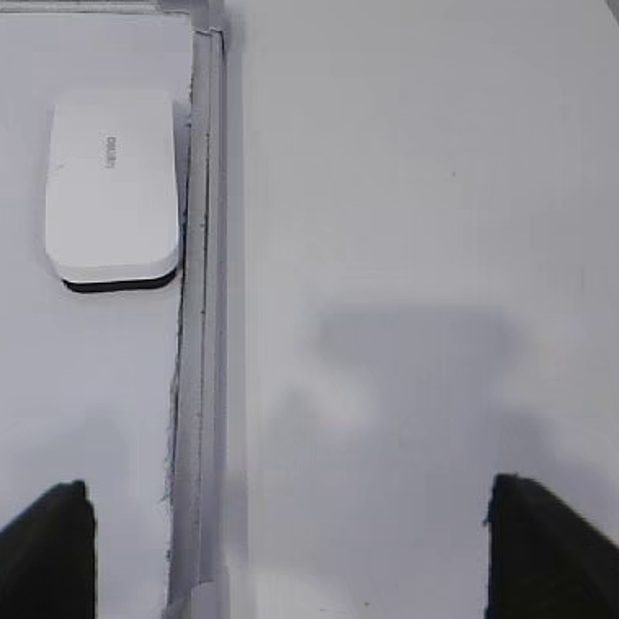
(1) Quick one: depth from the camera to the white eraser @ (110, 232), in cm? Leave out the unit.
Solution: 38.4
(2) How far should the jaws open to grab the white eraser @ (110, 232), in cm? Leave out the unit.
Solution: 6.3
